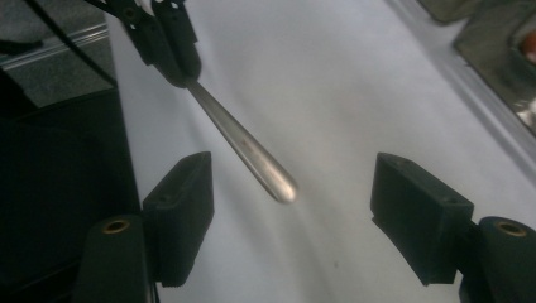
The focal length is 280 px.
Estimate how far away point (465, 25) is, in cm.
20.2
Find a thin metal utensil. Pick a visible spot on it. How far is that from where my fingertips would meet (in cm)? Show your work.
Where the fingertips would meet: pixel (289, 172), depth ≈ 11.2 cm
Thin metal utensil: pixel (278, 182), depth ≈ 12.8 cm
Forward = object depth - fingertip depth = 12.8 - 11.2 = 1.6 cm
Right of the fingertips ≈ -0.4 cm
Down from the fingertips ≈ 0.6 cm
Distance = sqrt(forward^2 + right^2 + down^2) = sqrt(1.6^2 + (-0.4)^2 + 0.6^2) = 1.8 cm
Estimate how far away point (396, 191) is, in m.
0.087
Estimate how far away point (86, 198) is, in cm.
20.8
